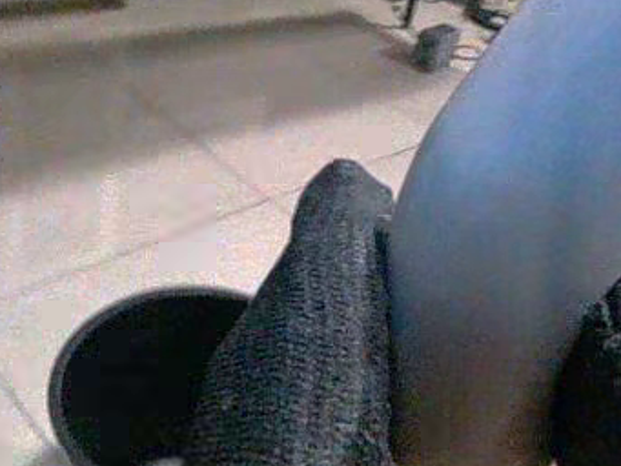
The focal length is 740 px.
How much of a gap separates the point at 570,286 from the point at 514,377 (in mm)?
11

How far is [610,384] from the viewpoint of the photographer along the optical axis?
0.200 feet

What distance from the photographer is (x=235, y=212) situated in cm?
122.3

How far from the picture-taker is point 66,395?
25.03 inches

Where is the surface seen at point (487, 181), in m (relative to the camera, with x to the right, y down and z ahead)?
(0.015, -0.004, 0.061)

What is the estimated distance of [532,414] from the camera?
71 millimetres

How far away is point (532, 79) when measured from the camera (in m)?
0.058

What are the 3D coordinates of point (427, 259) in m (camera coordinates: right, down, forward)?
(0.011, 0.002, 0.067)

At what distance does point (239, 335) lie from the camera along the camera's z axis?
0.064m

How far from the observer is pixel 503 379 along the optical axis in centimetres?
6.9

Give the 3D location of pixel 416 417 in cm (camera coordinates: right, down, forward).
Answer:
(1.1, 1.8, 7.5)

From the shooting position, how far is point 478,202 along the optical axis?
6.2 cm

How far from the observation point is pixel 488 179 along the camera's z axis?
0.061m

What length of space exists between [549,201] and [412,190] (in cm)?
1.4

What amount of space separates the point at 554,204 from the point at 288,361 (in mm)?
25

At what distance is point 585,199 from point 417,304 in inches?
0.74
